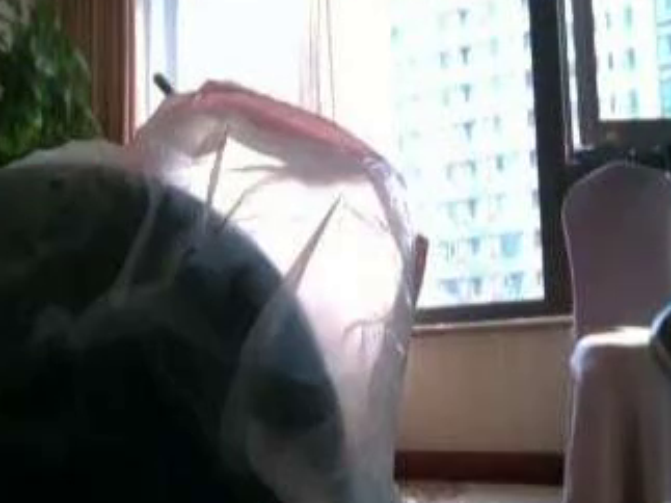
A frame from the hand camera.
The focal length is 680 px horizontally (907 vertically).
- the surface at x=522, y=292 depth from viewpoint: 281 centimetres.
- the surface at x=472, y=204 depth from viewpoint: 291 centimetres.
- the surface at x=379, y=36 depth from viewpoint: 312 centimetres.
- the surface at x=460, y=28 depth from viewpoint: 297 centimetres.
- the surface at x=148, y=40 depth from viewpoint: 341 centimetres.
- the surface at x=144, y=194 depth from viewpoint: 20 centimetres.
